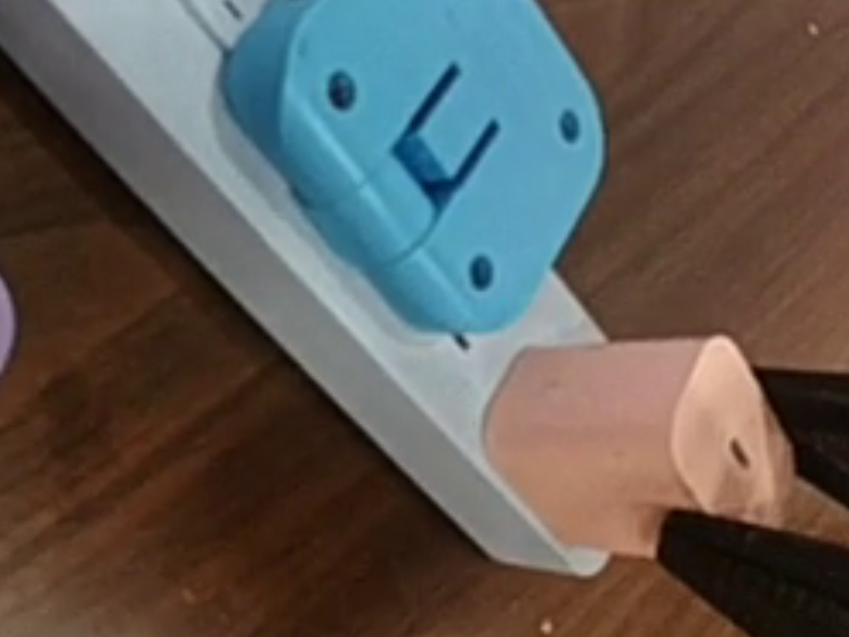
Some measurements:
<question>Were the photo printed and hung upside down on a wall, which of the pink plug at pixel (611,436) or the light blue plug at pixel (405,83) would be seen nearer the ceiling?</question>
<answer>The pink plug</answer>
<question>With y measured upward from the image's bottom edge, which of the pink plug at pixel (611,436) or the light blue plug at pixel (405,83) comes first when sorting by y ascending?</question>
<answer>The pink plug</answer>
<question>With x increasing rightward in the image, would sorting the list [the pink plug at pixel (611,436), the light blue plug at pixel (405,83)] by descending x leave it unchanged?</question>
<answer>Yes</answer>
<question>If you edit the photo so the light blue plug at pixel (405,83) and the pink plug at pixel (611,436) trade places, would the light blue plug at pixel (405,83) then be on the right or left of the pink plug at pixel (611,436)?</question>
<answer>Right</answer>
